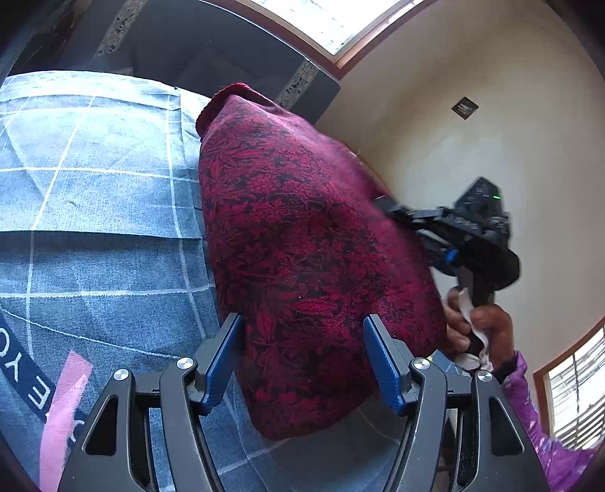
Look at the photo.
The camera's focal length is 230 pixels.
range the spot at pixel (x=268, y=154) to the dark red patterned knit garment seen at (x=303, y=242) (cm): 6.3
the spot at pixel (x=499, y=192) camera depth (cm): 17.0
